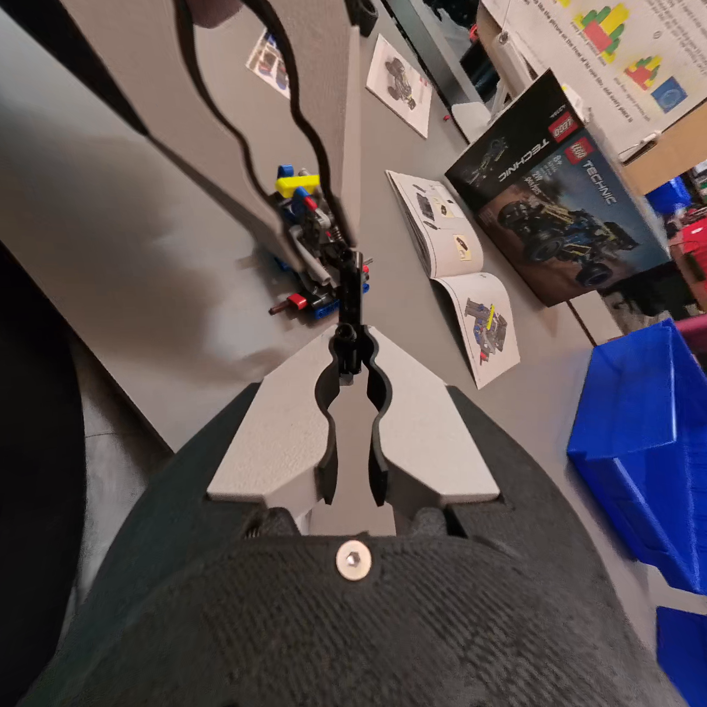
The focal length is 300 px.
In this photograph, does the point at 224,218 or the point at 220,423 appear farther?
the point at 224,218

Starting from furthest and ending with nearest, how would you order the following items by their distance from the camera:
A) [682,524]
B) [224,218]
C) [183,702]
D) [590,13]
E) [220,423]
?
[682,524] → [590,13] → [224,218] → [220,423] → [183,702]

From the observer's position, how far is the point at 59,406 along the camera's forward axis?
5.87 inches

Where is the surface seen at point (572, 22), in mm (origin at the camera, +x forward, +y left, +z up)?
(364, -268, 406)

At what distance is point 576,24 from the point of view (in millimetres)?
364

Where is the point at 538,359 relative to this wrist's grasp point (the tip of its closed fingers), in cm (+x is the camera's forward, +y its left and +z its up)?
(25.2, -25.2, -2.3)

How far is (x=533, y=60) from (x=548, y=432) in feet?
1.561

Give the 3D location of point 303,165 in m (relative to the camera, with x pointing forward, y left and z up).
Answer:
(0.272, 0.045, 0.172)

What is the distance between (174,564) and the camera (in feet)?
0.172

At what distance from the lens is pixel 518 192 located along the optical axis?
0.374 metres

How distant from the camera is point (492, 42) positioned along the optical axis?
15.51 inches

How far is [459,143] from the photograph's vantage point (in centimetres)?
47.1

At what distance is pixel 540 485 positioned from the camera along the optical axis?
6.6 centimetres

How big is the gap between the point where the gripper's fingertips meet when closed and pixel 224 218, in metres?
0.139

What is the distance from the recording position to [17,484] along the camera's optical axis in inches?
4.98

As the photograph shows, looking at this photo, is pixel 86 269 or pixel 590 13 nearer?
pixel 86 269

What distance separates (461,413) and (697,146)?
1.812ft

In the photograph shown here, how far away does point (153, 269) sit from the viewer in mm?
179

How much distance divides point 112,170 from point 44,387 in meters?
0.135

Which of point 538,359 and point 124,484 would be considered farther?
point 538,359

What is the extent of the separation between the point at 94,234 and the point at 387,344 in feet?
0.590

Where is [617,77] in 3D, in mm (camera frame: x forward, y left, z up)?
(366, -326, 341)

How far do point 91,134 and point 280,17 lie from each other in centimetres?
18.0

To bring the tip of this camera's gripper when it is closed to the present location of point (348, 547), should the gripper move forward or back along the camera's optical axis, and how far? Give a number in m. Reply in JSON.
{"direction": "back", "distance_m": 0.101}

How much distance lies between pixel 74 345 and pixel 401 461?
8.07 inches

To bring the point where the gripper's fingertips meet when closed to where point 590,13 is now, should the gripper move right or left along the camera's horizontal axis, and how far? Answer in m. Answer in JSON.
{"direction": "right", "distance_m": 0.285}

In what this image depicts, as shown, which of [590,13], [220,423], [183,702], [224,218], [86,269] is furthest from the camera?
[590,13]
